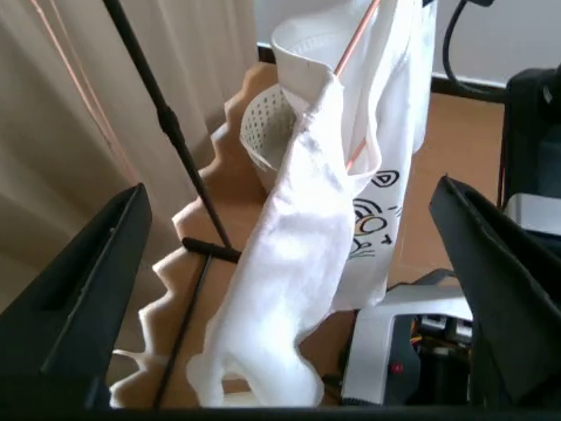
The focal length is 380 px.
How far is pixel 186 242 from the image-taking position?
4.609 ft

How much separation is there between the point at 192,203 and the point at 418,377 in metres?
0.963

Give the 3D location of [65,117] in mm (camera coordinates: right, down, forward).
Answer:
(-396, -170, 678)

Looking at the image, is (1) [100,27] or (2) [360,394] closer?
(1) [100,27]

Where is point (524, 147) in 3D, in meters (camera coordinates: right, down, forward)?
(0.327, -0.085, 0.523)

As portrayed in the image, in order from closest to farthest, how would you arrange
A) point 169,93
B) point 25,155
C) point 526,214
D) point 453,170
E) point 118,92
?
point 526,214
point 25,155
point 118,92
point 169,93
point 453,170

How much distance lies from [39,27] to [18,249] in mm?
380

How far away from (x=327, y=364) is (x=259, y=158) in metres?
0.680

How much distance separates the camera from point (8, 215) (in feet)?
1.987

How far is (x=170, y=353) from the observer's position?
1.236 metres

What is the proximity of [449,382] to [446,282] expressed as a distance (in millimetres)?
263

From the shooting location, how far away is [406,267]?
134.4cm

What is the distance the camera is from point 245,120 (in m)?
1.274

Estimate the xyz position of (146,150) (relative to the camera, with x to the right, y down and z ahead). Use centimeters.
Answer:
(-37.0, -16.5, 103.5)

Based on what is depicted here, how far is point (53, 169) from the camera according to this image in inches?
27.31

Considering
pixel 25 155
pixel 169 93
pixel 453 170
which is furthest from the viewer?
pixel 453 170

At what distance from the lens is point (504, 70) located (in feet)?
4.913

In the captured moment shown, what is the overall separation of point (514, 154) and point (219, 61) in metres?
1.090

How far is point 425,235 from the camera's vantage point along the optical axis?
4.555 feet

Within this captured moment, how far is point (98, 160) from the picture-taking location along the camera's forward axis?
0.805 metres

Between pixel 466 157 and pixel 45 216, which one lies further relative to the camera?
pixel 466 157

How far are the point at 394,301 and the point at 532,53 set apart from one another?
107.8 cm

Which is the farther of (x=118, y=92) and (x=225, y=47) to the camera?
(x=225, y=47)
